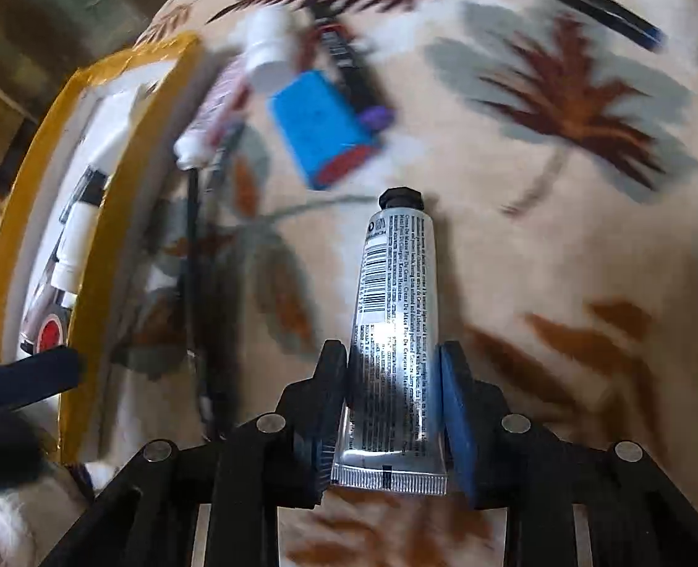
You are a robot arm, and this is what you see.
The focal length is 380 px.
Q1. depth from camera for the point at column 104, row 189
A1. From where the picture was taken, the point at column 104, row 189 is about 238mm away.

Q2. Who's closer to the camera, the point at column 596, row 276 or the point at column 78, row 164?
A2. Of the point at column 596, row 276 and the point at column 78, row 164, the camera is closer to the point at column 596, row 276.

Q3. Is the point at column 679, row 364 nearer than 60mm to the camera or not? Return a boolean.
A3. False

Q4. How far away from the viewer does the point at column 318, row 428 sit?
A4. The point at column 318, row 428 is at a depth of 82mm.

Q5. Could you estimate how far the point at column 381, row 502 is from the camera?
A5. The depth at the point at column 381, row 502 is 117mm.

